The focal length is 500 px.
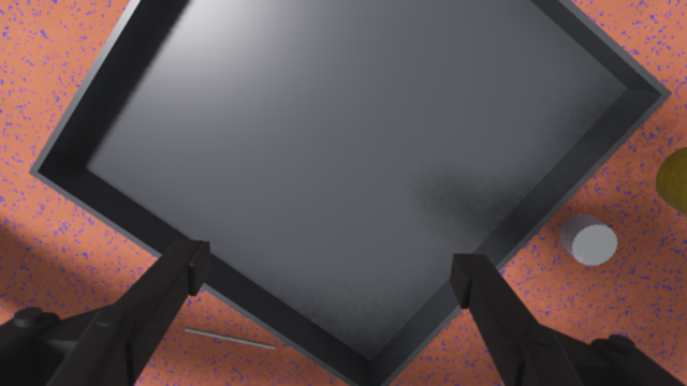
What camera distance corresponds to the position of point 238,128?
35.8cm

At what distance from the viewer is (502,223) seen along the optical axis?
1.221 ft

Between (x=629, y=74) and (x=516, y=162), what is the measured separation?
89mm

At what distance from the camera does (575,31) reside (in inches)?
12.48

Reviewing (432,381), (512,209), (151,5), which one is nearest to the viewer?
(151,5)

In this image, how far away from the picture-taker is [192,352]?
42.0cm

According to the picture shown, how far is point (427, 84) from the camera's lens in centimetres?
34.5

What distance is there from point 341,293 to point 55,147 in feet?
0.752

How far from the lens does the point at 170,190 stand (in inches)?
14.69

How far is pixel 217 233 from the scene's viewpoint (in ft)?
1.256

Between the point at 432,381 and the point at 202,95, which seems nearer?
the point at 202,95

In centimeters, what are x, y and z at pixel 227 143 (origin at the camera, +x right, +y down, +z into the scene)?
(-8.5, -3.6, 36.1)

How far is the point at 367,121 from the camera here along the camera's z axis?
35.4 cm

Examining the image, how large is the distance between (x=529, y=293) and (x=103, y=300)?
0.345 metres

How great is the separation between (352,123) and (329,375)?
0.714 feet

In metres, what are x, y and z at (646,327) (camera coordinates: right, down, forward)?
(0.246, 0.109, 0.404)

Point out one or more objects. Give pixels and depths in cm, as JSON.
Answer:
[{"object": "tray", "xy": [345, 151], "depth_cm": 36.1}, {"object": "cap", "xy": [588, 239], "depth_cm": 35.6}]

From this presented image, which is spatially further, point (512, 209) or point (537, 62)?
point (512, 209)
